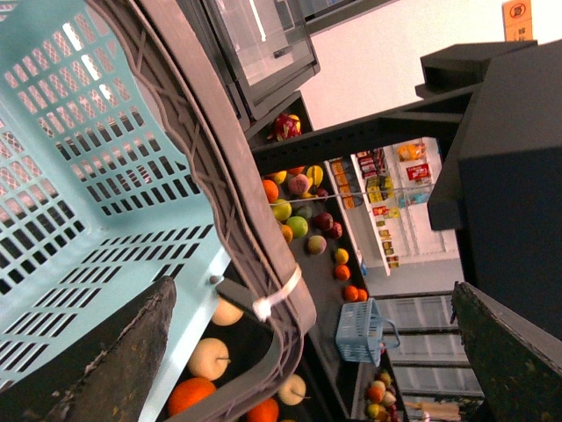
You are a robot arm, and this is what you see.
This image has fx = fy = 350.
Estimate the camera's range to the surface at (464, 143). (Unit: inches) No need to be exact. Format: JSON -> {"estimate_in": 11}
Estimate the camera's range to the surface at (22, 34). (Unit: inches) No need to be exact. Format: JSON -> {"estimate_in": 12}
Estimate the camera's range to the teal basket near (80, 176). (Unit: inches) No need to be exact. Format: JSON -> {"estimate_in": 15}
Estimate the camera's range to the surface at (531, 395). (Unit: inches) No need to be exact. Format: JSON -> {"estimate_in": 3}
